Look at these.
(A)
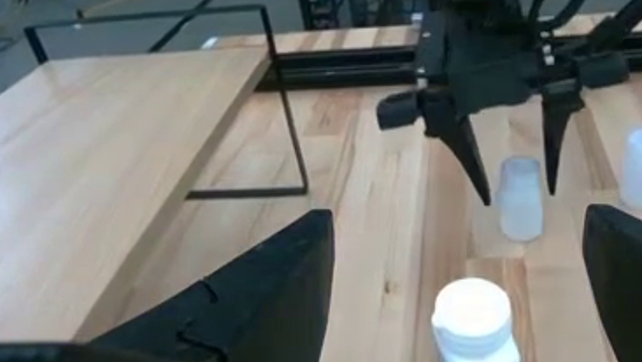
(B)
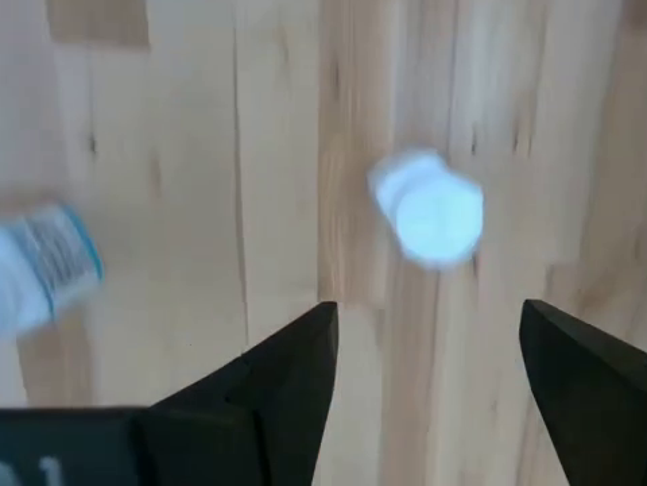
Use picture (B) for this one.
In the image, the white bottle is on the left.
